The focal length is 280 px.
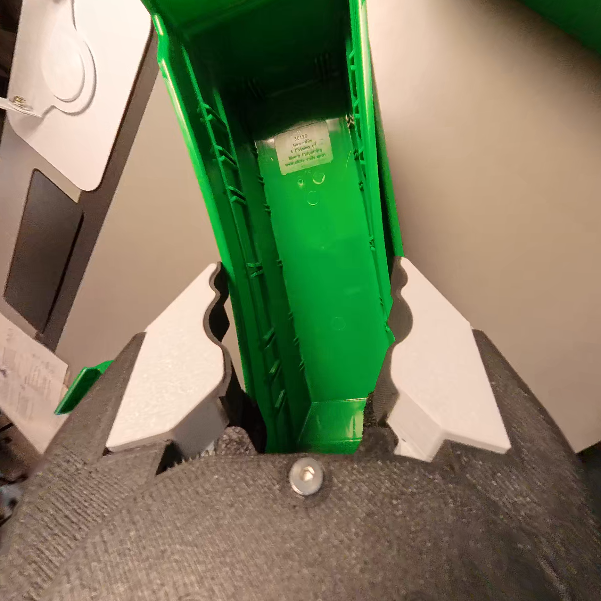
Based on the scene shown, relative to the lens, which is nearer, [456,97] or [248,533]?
[248,533]

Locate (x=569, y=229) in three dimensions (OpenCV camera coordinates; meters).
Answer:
(0.217, -0.058, 0.218)

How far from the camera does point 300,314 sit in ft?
0.727

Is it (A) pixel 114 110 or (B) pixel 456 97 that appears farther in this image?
(A) pixel 114 110

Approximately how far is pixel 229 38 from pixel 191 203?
196 millimetres

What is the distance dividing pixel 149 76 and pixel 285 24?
22.9 centimetres

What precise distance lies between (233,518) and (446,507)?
35 mm

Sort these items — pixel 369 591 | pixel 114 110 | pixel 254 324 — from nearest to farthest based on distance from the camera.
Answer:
pixel 369 591, pixel 254 324, pixel 114 110

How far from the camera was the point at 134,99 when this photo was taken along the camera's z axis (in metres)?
0.304

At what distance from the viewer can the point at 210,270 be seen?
0.120m

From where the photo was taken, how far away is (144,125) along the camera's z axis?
0.310 meters

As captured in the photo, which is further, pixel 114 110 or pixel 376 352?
pixel 114 110

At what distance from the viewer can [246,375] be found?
0.151 metres

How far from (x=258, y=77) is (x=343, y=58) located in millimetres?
56

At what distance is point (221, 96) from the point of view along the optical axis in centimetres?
16.6

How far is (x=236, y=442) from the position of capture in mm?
61

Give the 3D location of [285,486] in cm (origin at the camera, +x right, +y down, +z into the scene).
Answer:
(-0.3, 3.3, 5.1)

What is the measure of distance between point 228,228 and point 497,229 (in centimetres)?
22.6

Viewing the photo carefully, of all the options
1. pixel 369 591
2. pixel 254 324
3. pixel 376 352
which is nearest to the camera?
pixel 369 591

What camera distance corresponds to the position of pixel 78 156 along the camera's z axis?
0.347m

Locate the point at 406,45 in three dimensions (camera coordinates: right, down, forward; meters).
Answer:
(0.086, -0.206, 0.214)

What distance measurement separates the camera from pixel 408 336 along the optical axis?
0.085 metres

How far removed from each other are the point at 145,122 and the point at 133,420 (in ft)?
1.181
